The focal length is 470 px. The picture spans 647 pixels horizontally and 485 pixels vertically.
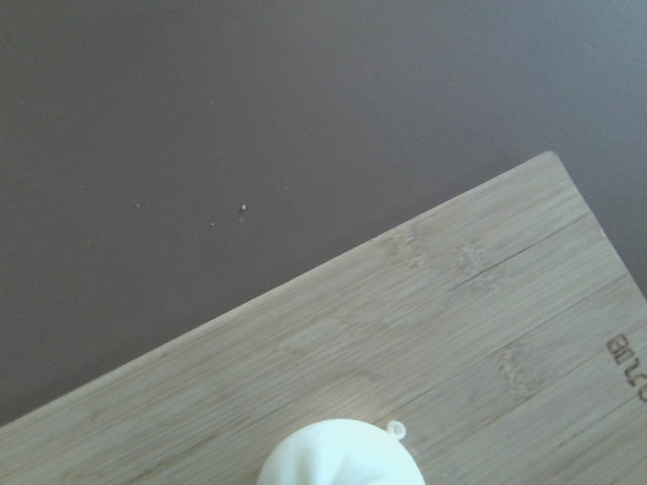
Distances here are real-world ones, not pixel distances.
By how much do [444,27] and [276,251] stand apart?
0.472 ft

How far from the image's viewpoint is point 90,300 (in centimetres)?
19.3

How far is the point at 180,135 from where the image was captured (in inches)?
8.32

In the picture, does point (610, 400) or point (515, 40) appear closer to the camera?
point (610, 400)

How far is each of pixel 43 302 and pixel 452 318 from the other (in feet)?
0.547

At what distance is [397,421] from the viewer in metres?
0.183

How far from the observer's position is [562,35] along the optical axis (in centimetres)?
24.8

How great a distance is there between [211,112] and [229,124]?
0.39 inches

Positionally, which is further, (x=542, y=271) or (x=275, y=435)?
(x=542, y=271)

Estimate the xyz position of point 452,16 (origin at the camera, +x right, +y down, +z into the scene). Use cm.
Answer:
(6.6, -11.8, 24.1)

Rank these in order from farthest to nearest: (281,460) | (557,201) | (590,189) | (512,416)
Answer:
1. (590,189)
2. (557,201)
3. (512,416)
4. (281,460)

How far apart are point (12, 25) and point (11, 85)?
30mm

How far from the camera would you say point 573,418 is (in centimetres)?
19.2

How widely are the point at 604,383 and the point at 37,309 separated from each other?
0.772 ft

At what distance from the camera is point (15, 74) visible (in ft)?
0.679

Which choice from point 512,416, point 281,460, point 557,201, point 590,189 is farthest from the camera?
point 590,189

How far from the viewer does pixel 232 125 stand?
0.215 m

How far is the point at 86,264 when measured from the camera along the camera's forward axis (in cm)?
19.6

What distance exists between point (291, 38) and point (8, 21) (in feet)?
0.421

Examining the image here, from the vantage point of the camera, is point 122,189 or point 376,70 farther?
point 376,70

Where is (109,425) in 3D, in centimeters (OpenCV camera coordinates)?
(-7.8, 6.6, 17.1)

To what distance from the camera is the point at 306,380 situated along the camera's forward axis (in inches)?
7.17

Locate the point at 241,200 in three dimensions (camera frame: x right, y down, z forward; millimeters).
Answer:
(-37, -20, 209)
